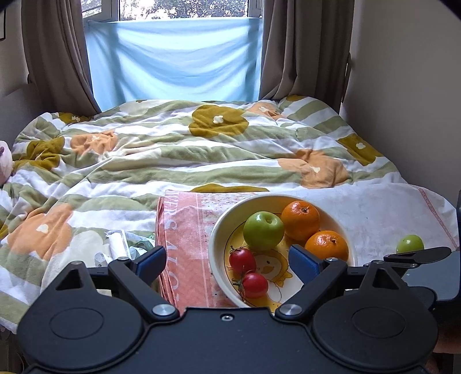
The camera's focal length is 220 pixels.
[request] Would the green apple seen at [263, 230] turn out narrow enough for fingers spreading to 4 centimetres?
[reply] No.
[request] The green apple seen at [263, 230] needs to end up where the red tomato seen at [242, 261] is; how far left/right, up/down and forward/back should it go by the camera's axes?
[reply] Left by 2.6 centimetres; down by 3.6 centimetres; back by 0.9 centimetres.
